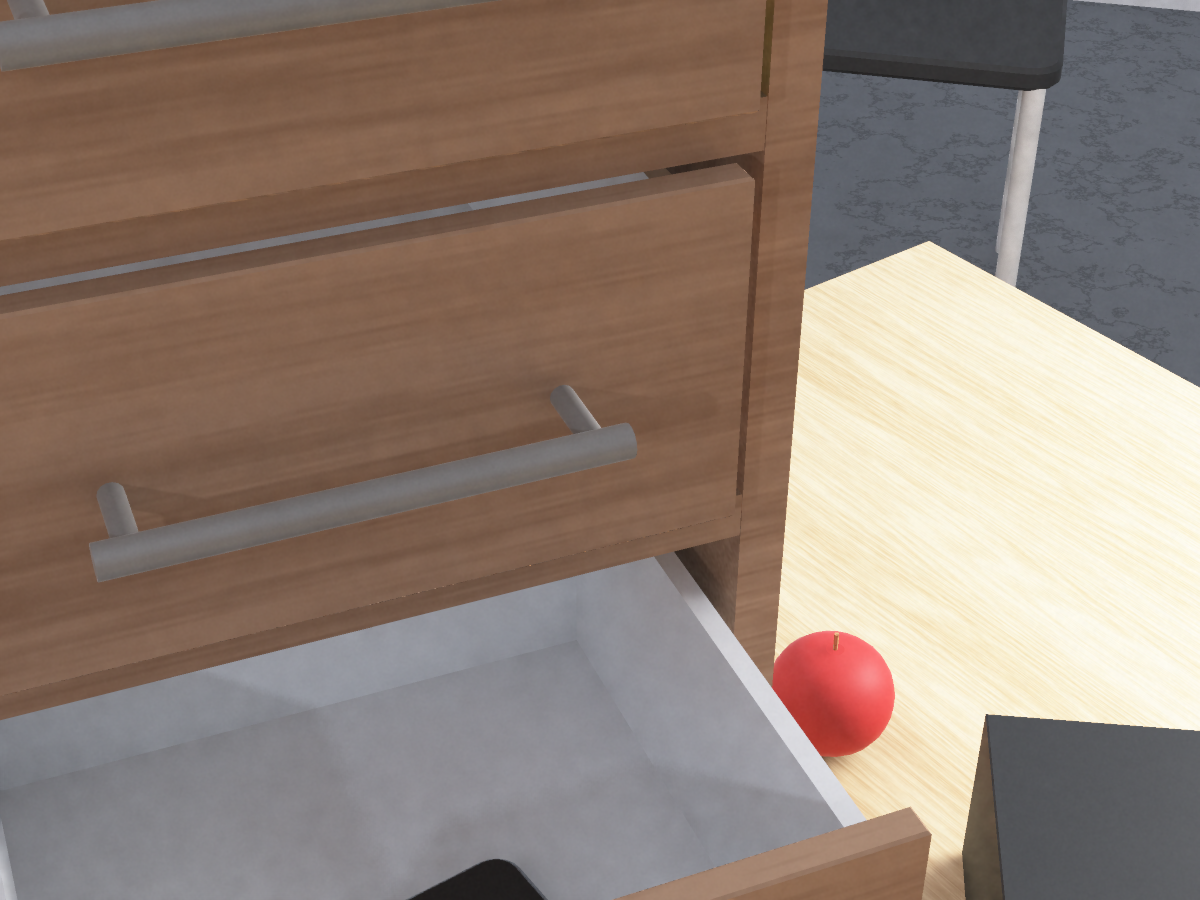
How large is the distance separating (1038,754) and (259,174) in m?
0.505

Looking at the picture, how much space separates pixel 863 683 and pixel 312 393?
1.583 ft

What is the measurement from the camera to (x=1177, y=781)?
0.835m

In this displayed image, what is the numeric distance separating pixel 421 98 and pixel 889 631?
635mm

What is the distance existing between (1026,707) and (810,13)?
56.4 centimetres

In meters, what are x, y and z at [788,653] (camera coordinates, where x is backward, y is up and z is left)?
(-0.966, -0.106, -0.098)

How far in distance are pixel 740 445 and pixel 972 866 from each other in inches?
13.50

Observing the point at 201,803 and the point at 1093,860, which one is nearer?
the point at 201,803

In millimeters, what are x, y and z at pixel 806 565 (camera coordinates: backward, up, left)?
(-1113, -69, -124)

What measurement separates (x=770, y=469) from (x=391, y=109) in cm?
20.6

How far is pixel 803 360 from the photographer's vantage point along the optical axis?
4.274ft

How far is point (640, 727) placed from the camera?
0.741m

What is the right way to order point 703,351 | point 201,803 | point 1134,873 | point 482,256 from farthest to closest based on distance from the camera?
1. point 1134,873
2. point 201,803
3. point 703,351
4. point 482,256

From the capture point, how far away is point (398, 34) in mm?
487

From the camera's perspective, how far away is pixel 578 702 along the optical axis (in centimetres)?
76.6

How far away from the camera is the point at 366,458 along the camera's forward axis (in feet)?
1.826

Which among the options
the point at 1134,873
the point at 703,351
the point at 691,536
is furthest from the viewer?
the point at 1134,873

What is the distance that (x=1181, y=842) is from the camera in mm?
805

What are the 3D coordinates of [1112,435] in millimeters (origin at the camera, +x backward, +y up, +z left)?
(-1229, 10, -339)

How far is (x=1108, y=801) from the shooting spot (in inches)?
32.46

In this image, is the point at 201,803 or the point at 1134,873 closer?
the point at 201,803

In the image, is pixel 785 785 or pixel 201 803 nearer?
pixel 785 785

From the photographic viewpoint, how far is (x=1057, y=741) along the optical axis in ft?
2.807
